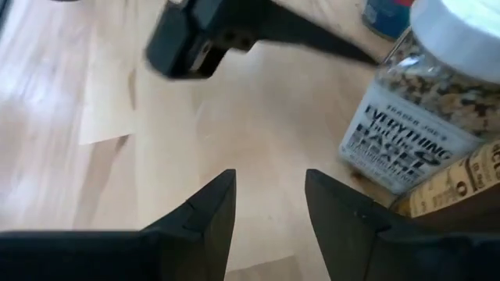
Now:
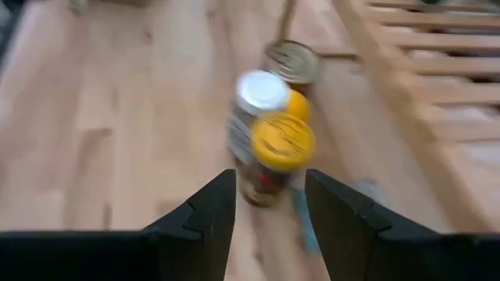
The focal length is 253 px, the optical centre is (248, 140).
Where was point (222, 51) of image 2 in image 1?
out of view
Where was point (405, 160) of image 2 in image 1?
out of view
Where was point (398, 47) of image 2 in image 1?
out of view
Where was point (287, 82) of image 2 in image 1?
out of view
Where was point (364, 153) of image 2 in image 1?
out of view
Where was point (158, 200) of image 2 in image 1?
hidden
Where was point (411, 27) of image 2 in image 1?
out of view
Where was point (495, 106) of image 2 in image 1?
out of view
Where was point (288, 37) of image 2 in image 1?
out of view
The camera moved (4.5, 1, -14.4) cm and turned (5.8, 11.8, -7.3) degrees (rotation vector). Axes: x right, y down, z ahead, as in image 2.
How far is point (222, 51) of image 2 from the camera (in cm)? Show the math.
Match in image 1: out of view, so can't triangulate
Depth ≈ 40.2 cm
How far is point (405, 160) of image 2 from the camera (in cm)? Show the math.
Match in image 1: out of view, so can't triangulate
Depth ≈ 33.9 cm
